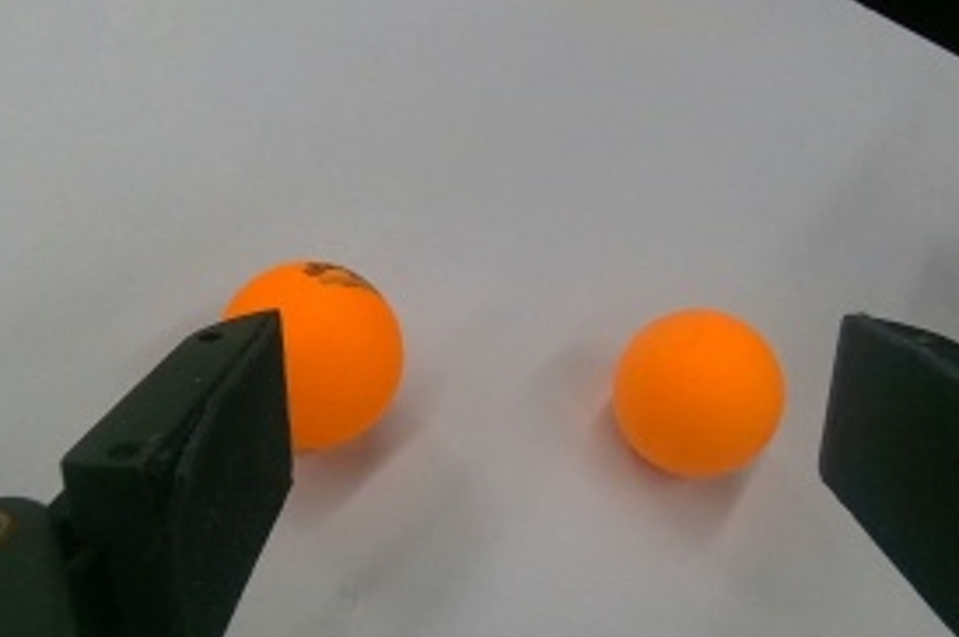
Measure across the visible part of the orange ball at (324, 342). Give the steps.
Real span: about 3.8 cm
Edges: (283, 266), (370, 426)
Apparent span = sqrt((370 - 283)^2 + (426 - 266)^2) = 182 px
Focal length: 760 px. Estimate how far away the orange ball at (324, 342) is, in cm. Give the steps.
Distance from the camera = focal length * real span / apparent span = 760 * 3.8 / 182 = 15.9 cm
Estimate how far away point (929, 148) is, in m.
0.321
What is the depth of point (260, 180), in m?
0.219
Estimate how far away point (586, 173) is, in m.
0.258
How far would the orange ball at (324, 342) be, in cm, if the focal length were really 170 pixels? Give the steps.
Distance from the camera = focal length * real span / apparent span = 170 * 3.8 / 182 = 3.5 cm
